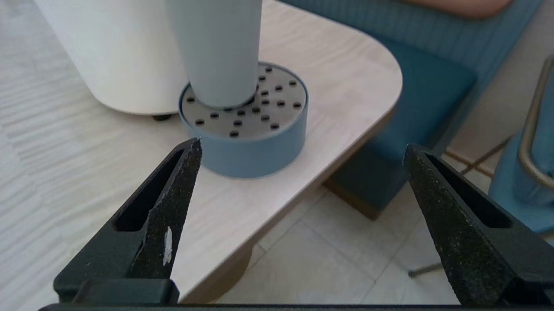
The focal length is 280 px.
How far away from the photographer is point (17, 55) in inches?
16.75

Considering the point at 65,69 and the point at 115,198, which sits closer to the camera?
the point at 115,198

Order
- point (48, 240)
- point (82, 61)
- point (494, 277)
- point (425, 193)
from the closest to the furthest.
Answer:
point (494, 277) → point (425, 193) → point (48, 240) → point (82, 61)

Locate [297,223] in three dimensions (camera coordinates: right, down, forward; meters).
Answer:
(0.083, 0.237, 1.045)

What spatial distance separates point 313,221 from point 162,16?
2.993ft

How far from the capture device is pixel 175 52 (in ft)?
0.87

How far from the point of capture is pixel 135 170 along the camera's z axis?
27.6 centimetres

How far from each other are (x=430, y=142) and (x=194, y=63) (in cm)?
78.8

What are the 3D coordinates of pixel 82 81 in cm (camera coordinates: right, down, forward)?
(-25.7, -10.4, 37.8)

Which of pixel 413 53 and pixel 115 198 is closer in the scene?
pixel 115 198

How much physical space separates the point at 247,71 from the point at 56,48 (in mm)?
382

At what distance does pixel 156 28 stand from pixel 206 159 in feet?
0.40

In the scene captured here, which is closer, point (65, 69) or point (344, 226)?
point (65, 69)

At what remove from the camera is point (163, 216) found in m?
0.09

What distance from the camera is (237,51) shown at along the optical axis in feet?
0.71

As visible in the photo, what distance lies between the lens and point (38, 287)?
0.675 ft

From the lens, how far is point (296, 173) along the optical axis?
27.4 cm

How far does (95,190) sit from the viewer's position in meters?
0.26

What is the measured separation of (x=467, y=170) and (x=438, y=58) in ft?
1.59

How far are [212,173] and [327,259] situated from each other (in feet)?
2.59

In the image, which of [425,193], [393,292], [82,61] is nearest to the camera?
[425,193]

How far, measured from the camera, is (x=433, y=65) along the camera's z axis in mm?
954

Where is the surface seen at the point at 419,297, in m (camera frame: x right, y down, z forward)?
(0.449, 0.430, 0.873)
